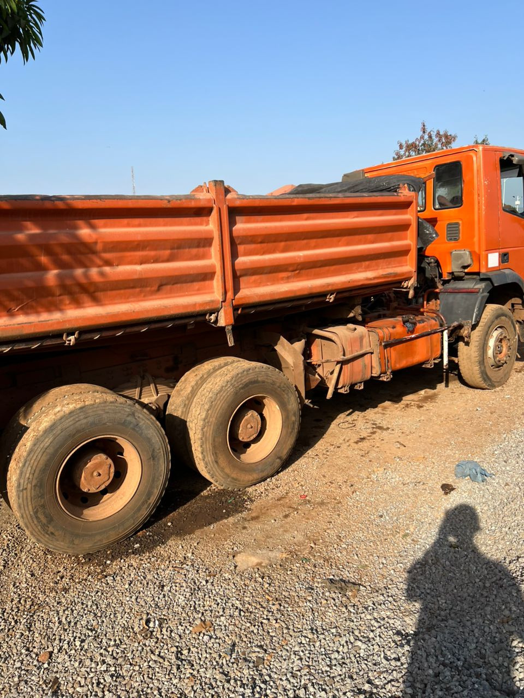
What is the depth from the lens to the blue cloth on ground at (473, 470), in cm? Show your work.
Edges: (454, 467), (492, 475)
Physical span across the view ≈ 32.9 cm
Apparent span = √((492 - 454)² + (475 - 467)²) = 39 px
Focal length ≈ 490 px
Distance = focal length × physical span / apparent span = 490 × 32.9 / 39 = 413.4 cm
